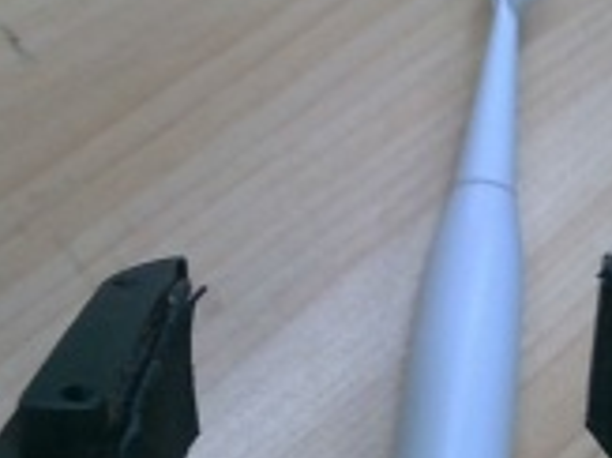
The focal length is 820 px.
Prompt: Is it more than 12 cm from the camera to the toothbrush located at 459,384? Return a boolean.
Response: true

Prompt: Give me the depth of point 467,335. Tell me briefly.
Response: Somewhere near 17.8 cm.

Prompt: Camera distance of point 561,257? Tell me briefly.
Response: Close to 20.3 cm.

